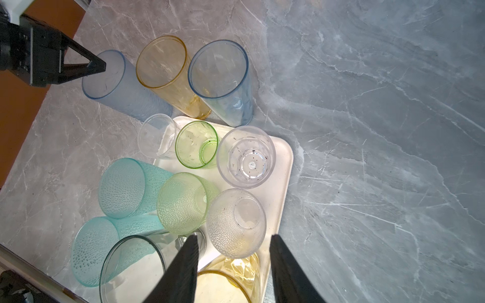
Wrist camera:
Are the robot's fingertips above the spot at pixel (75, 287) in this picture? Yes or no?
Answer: Yes.
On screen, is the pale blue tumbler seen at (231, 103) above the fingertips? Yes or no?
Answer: Yes.
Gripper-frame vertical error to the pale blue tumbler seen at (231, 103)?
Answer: Up: 0.032 m.
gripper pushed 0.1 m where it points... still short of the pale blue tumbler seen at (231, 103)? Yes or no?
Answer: Yes.
